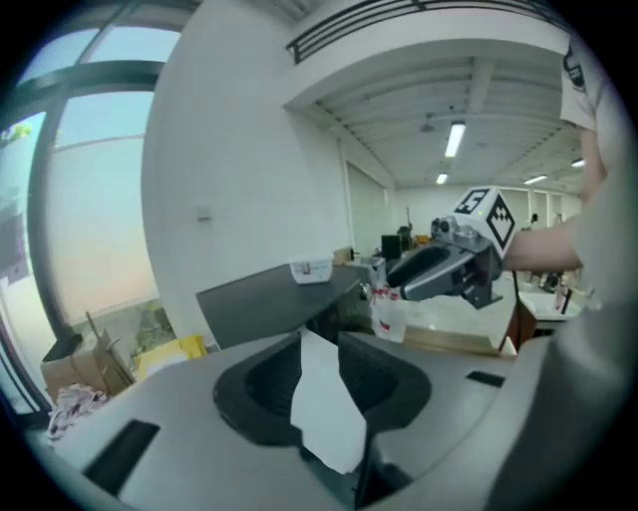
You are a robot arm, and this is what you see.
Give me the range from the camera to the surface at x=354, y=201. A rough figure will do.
10 feet
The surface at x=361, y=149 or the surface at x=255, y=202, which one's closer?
the surface at x=255, y=202
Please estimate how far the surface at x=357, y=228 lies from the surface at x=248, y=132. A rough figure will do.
8 feet
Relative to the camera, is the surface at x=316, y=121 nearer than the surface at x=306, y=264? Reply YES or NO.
NO
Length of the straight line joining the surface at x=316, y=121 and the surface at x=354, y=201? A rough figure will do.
6 feet
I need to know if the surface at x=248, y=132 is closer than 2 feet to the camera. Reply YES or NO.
NO
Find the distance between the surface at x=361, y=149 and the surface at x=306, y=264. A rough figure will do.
11 feet
